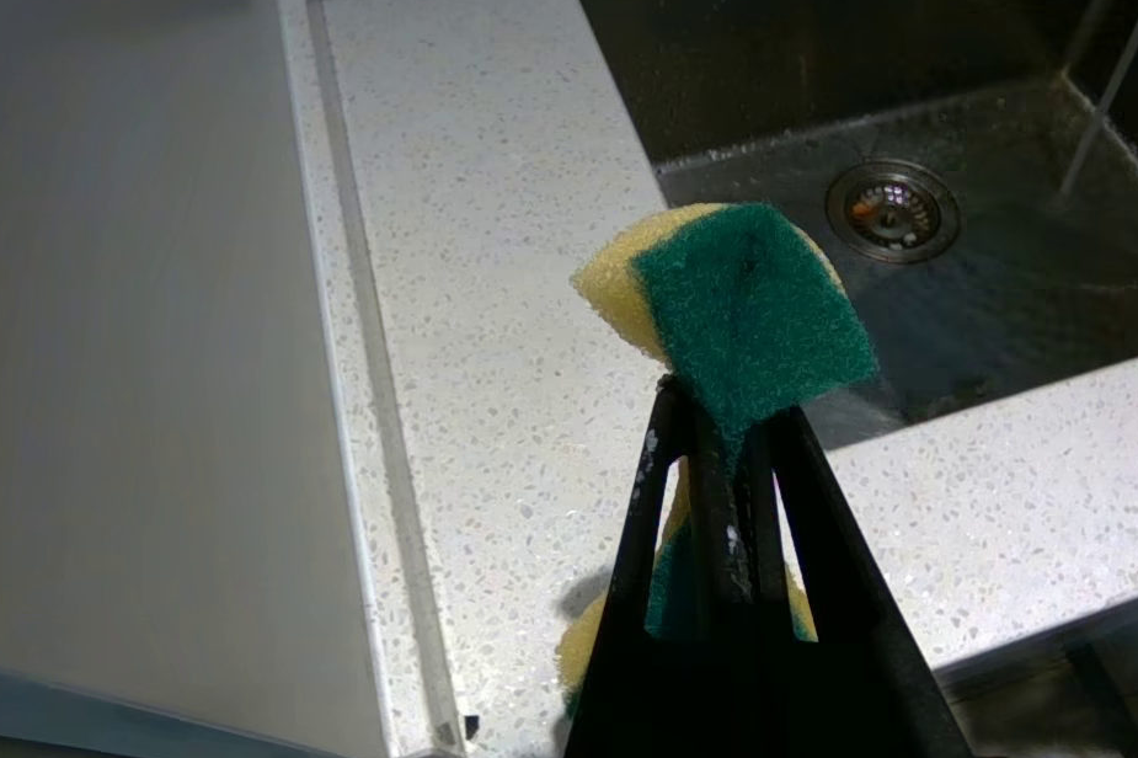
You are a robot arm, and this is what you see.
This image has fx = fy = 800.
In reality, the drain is 11.6 cm wide.
